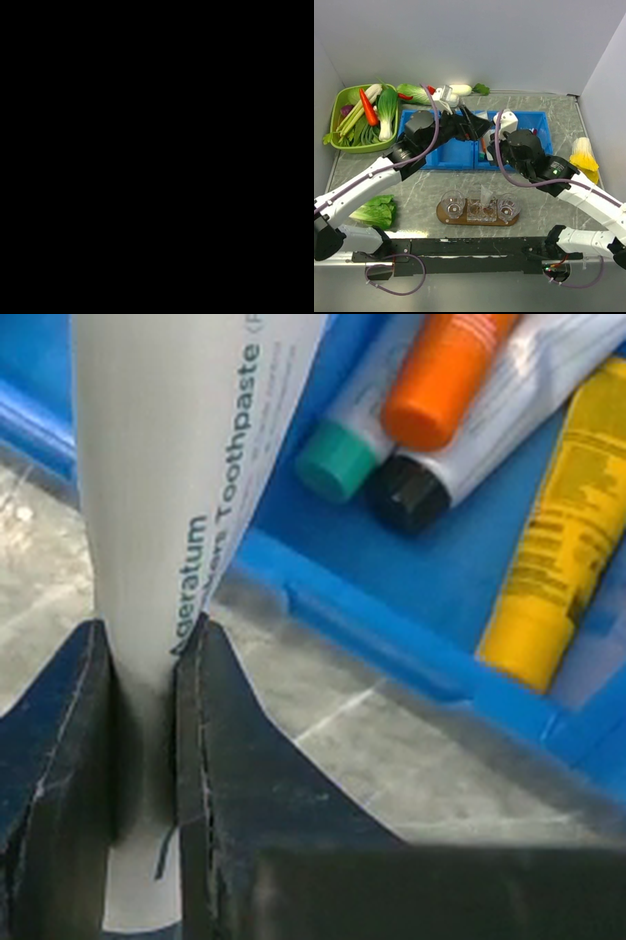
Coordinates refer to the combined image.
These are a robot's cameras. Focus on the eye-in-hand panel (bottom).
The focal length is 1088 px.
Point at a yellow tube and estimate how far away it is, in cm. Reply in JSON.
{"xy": [600, 506], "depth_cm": 41.2}
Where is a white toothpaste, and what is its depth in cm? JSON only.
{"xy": [222, 383], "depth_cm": 11.5}
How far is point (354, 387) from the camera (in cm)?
42.2
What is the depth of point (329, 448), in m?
0.414
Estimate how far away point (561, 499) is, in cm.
41.6
